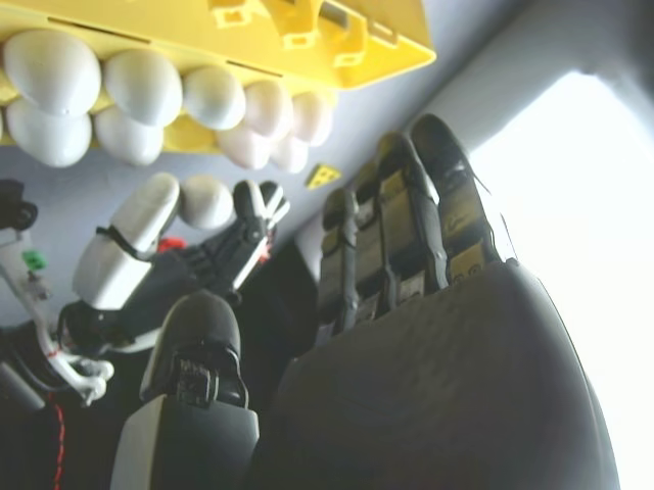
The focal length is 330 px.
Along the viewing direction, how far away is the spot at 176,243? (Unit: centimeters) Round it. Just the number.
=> 45
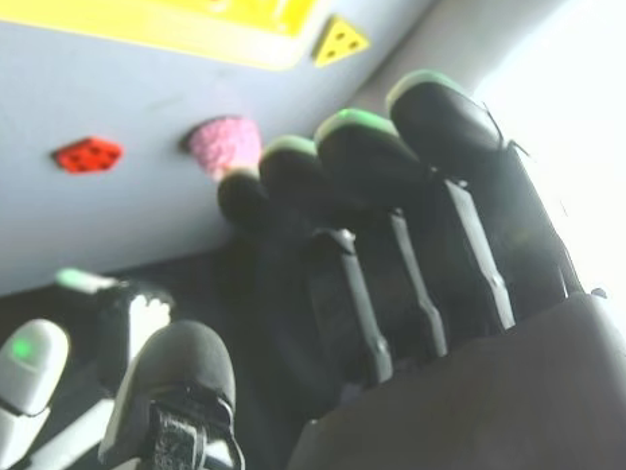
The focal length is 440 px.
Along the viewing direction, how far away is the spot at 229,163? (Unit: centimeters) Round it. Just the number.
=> 43
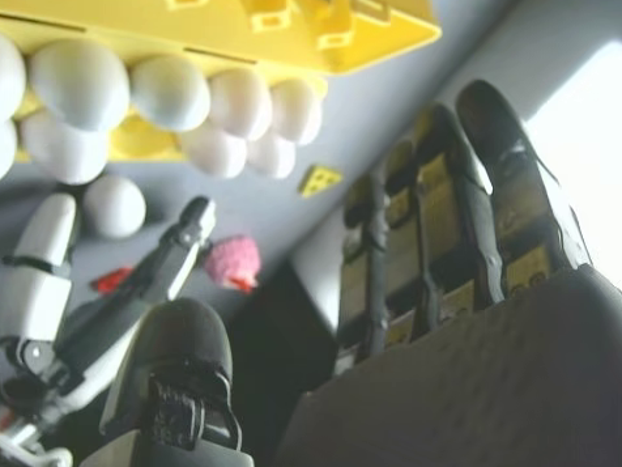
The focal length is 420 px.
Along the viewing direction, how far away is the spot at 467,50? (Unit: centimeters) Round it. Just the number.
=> 38
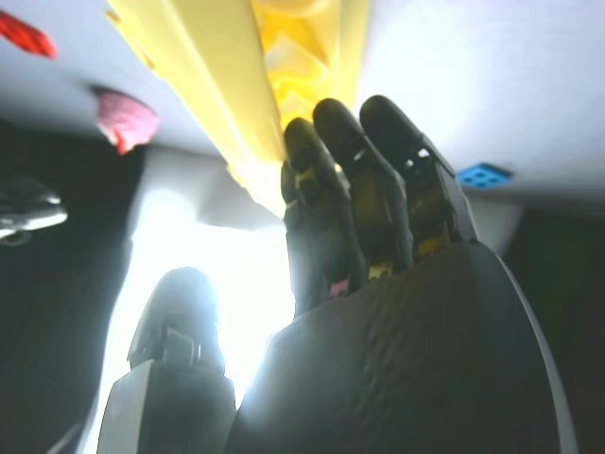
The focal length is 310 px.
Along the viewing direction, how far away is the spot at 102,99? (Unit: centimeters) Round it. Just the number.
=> 35
